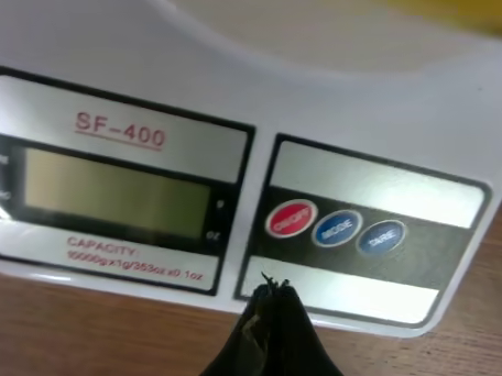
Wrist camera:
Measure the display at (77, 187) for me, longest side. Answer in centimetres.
5.0
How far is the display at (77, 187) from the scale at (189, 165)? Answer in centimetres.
3.2
